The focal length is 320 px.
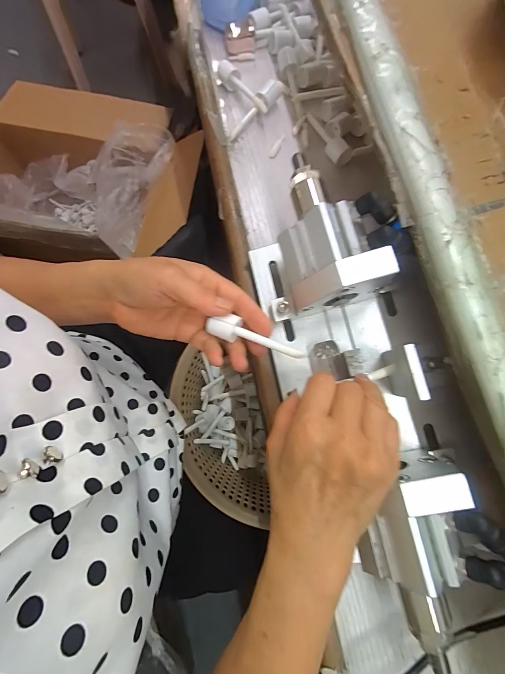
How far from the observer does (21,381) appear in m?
0.185

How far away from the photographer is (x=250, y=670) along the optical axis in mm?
178

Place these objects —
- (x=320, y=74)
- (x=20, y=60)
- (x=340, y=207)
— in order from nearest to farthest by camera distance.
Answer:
(x=340, y=207)
(x=320, y=74)
(x=20, y=60)

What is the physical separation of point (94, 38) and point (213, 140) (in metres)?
1.567

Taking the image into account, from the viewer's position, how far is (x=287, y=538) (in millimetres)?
188

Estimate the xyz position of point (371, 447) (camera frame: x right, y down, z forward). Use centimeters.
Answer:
(6.7, 6.2, 17.7)

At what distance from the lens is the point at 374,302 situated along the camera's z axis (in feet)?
0.907

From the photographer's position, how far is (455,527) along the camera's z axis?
0.192 metres

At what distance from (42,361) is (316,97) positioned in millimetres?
376

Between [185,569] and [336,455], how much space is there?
16.48 inches

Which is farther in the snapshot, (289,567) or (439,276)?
(439,276)

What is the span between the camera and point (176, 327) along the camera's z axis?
0.256 metres

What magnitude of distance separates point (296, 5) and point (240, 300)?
15.36 inches

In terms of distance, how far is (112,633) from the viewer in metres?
0.167

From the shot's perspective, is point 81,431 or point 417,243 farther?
point 417,243

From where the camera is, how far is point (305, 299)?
242mm

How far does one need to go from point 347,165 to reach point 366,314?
0.183 m

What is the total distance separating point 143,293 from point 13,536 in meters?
0.148

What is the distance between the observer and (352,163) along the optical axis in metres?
0.345

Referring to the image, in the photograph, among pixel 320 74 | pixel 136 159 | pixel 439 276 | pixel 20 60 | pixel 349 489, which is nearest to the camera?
pixel 349 489

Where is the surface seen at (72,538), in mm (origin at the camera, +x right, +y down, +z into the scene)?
(-100, 112, 175)

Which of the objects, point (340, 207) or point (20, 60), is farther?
point (20, 60)

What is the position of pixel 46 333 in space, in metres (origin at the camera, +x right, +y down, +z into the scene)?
(-0.135, -0.002, 0.207)
